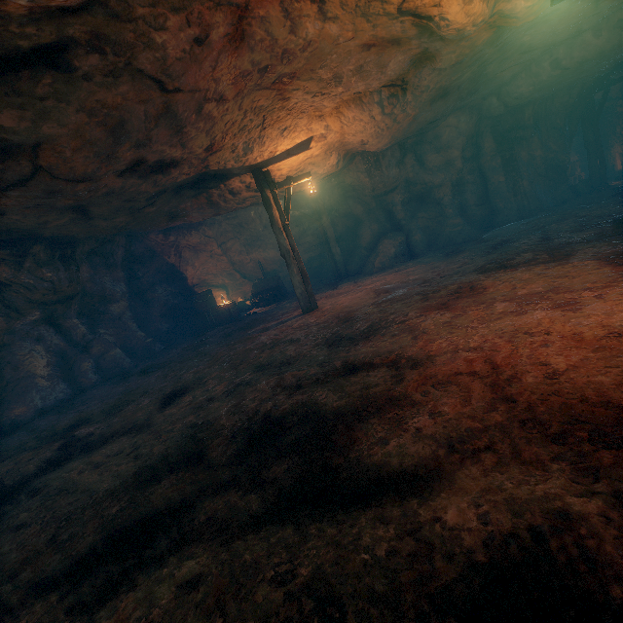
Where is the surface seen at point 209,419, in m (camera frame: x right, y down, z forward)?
(-1.55, 1.63, 4.73)

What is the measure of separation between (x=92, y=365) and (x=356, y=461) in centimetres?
1145

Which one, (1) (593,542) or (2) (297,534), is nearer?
(1) (593,542)

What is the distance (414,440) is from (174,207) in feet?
34.7

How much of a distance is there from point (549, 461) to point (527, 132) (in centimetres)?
1593

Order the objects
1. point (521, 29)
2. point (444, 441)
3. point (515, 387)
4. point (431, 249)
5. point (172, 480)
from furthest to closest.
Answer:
1. point (431, 249)
2. point (521, 29)
3. point (172, 480)
4. point (515, 387)
5. point (444, 441)

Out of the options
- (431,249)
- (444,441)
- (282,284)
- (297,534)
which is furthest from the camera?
(282,284)

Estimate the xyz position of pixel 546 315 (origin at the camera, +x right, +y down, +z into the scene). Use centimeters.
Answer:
(317, 6, 420)

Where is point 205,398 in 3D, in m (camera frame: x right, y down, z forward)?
(-1.96, 1.62, 5.78)

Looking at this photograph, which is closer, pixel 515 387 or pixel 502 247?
pixel 515 387

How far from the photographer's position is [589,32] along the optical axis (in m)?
9.18

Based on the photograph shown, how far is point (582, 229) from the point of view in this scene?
816cm

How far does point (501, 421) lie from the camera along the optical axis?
2.72 m

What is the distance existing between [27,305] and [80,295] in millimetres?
1621

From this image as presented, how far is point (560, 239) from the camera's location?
304 inches

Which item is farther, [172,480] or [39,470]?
[39,470]

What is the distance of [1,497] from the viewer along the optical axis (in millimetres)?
4645

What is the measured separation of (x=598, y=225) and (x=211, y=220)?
1556 cm

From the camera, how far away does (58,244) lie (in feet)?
32.9

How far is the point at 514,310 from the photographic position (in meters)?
4.77

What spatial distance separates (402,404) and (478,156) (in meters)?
14.9

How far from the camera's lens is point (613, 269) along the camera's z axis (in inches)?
197

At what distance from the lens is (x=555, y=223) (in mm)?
10320
